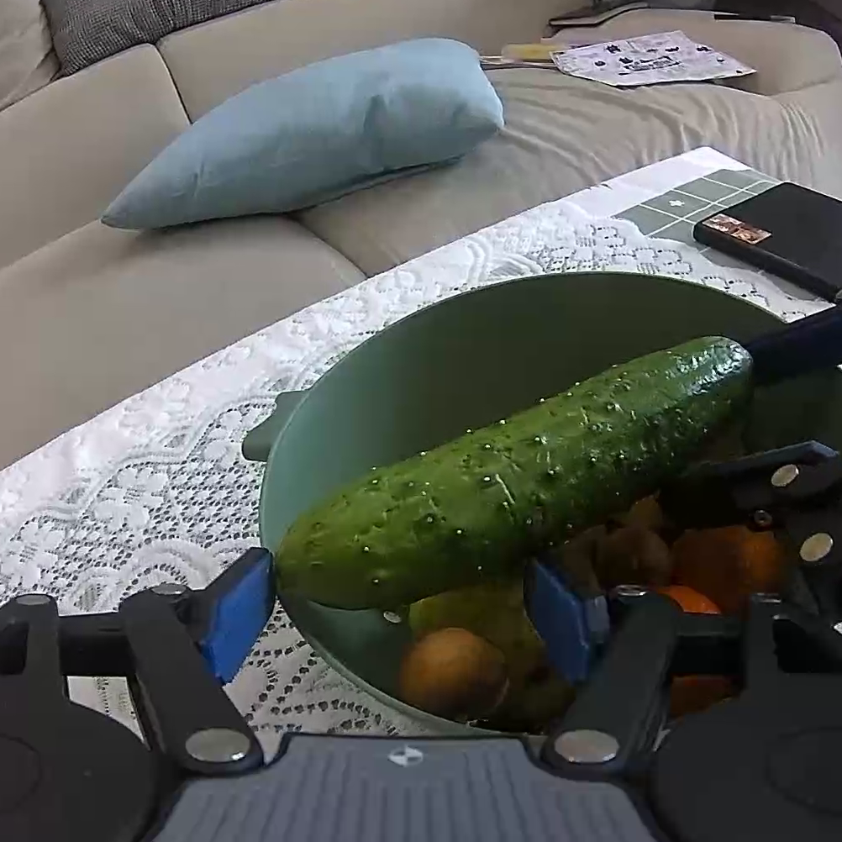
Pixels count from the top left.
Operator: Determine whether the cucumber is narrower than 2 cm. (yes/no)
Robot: No.
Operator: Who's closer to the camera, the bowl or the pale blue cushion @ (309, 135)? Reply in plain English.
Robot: The bowl is nearer.
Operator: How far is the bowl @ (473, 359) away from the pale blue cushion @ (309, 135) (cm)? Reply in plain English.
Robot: That's roughly 44.2 cm.
